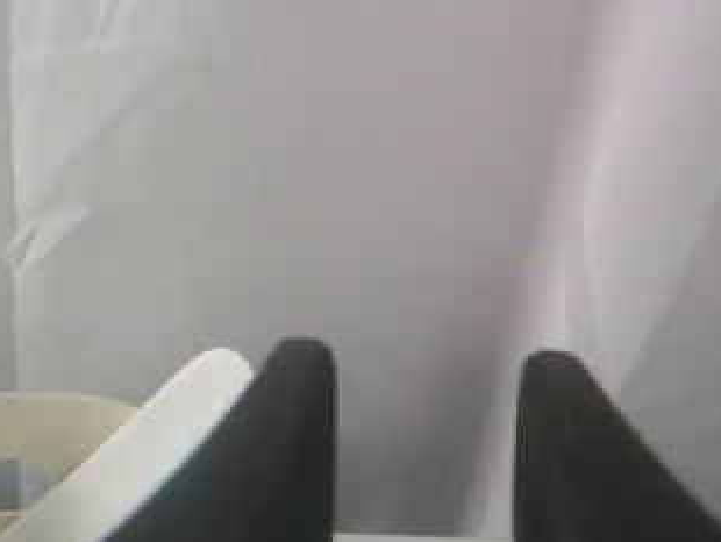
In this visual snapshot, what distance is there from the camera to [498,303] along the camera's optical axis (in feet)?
1.792

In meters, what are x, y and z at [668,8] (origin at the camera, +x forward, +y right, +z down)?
(0.437, 0.121, -0.103)

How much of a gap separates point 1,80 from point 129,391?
0.541 ft

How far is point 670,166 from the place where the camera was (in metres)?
0.477

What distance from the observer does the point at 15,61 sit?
17.28 inches

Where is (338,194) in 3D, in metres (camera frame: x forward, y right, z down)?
(0.493, -0.010, -0.033)

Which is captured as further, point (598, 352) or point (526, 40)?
point (598, 352)

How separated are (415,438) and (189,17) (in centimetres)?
25.7

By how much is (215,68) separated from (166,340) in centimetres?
14.0

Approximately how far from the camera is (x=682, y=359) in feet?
1.791

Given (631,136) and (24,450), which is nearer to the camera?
(24,450)

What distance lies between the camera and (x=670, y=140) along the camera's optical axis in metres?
0.470

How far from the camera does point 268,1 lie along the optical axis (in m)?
0.432

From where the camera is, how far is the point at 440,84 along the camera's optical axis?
1.524ft

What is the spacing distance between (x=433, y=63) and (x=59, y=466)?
20.3 centimetres

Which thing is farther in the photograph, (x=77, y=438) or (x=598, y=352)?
(x=598, y=352)

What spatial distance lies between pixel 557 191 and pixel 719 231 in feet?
0.239

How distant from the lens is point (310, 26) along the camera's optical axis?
17.35 inches

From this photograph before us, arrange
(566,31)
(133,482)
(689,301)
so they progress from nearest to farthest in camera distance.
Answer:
(133,482) < (566,31) < (689,301)

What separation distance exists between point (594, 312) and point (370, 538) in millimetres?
142

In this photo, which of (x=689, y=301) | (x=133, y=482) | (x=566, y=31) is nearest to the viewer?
(x=133, y=482)

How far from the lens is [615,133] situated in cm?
48.0

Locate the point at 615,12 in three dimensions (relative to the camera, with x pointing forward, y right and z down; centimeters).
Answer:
(45.0, 10.3, -10.4)
